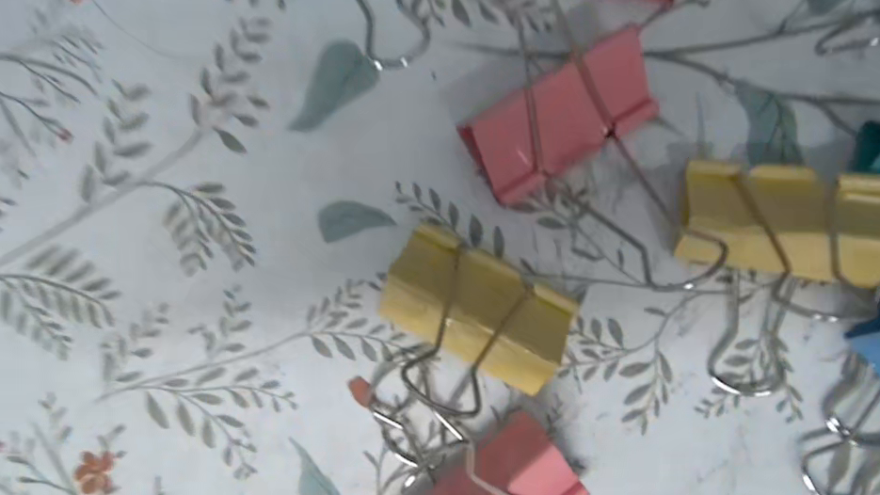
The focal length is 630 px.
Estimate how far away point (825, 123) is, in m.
0.182
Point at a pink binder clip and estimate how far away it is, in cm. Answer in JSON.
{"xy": [508, 490], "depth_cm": 16.9}
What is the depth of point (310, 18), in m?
0.194
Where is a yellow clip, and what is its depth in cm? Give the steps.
Pixel: (527, 349)
Edge pixels: (394, 262), (563, 357)
Size in pixels = sqrt((563 - 394)^2 + (357 - 262)^2) = 194 px
Actual size ≈ 5.1 cm
Depth = focal length * actual size / size in pixels = 630 * 5.1 / 194 = 16.6 cm
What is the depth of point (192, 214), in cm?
19.4
